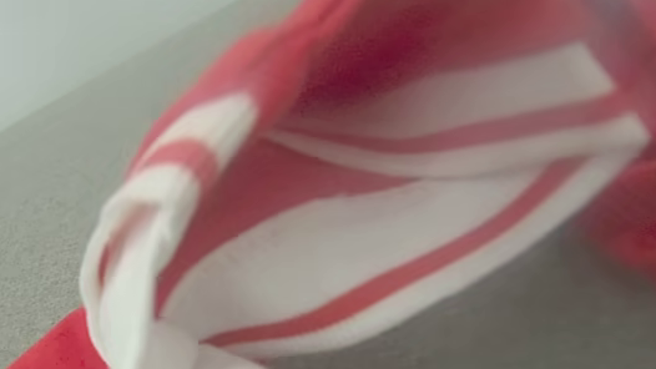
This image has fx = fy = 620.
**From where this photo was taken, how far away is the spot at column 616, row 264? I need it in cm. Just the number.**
18.2

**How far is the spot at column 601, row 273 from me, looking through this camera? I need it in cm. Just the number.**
18.0

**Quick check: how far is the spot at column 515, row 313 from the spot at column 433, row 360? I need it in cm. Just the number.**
2.4

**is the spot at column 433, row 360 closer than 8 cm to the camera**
no

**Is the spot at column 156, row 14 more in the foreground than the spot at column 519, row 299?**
no

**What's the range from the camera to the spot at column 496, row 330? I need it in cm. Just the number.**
17.8

